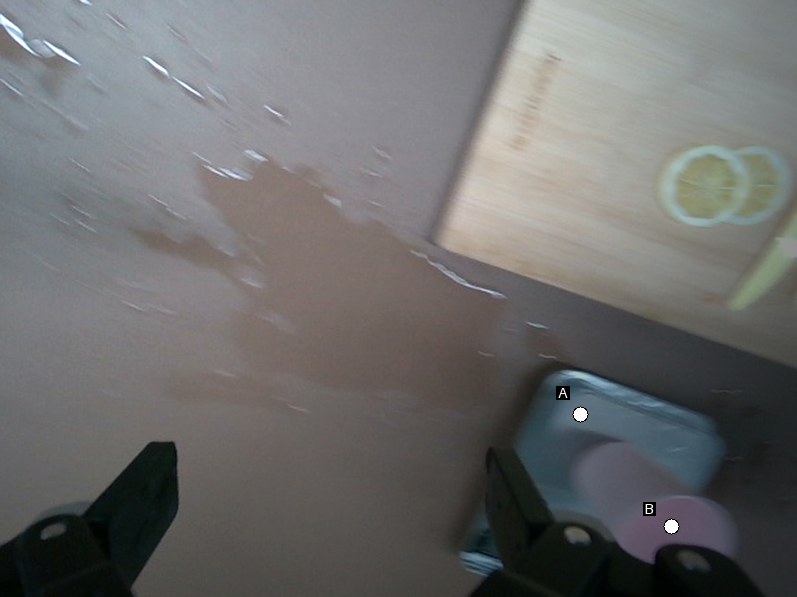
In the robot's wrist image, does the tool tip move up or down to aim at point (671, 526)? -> down
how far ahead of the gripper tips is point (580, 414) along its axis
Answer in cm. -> around 23.5 cm
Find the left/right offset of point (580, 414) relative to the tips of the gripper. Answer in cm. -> right 17.4 cm
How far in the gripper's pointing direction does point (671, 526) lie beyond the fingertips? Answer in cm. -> around 15.7 cm
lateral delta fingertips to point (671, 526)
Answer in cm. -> right 20.3 cm
